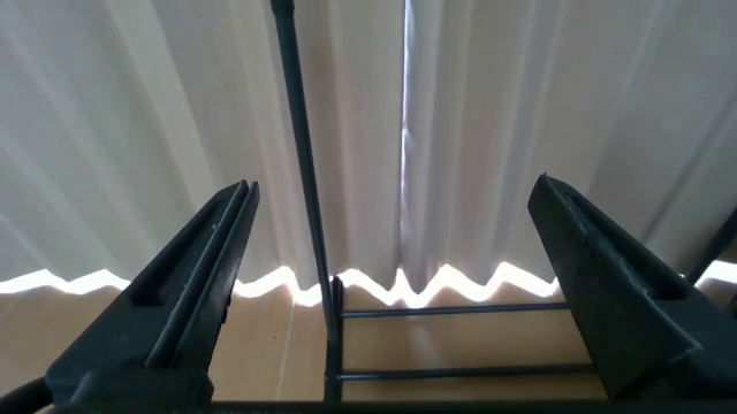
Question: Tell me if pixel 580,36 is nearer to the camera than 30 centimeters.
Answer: nope

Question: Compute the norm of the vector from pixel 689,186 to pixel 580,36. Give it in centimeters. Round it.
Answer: Somewhere around 47 centimeters.

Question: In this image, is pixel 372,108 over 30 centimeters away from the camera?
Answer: yep

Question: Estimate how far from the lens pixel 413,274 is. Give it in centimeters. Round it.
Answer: Somewhere near 96 centimeters.

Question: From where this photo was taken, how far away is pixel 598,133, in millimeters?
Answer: About 719 millimeters.

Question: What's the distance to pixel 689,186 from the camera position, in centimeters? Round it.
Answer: Depth: 82 centimeters.

